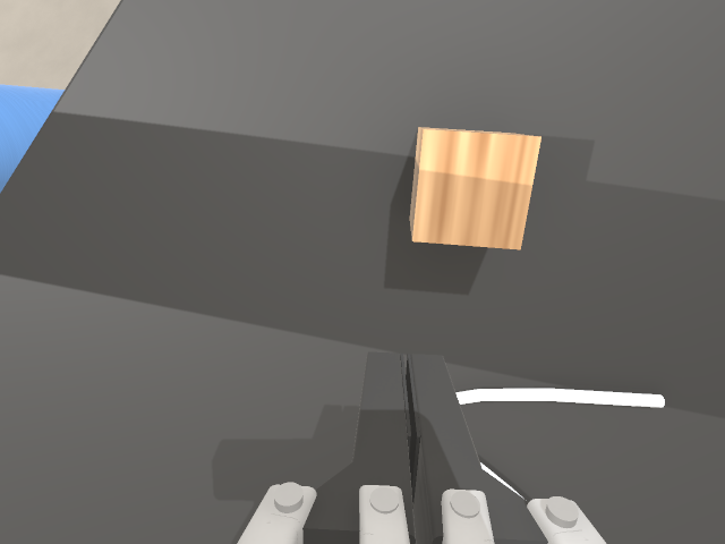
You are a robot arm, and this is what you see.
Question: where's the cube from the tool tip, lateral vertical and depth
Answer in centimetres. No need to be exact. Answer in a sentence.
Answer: I can touch the cube with my fingertips by moving 3 cm right, 4 cm up and 6 cm forward.

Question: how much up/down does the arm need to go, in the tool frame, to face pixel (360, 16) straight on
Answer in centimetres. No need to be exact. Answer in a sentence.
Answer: Seen from the wrist camera, pixel (360, 16) sits off the gripper axis vertically, at 10 cm up.

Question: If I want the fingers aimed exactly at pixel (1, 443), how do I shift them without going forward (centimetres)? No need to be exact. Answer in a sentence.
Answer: Aligning the claw with pixel (1, 443) in the gripper's frame takes 23 cm left and 12 cm down.

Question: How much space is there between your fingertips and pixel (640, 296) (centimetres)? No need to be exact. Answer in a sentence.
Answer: From the end effector fingertips to pixel (640, 296) it is 15 cm.

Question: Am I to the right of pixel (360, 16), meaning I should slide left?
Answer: Yes.

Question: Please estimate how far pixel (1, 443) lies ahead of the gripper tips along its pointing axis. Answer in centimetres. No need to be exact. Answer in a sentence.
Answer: The approach depth from the fingertips to pixel (1, 443) is about 11 cm.

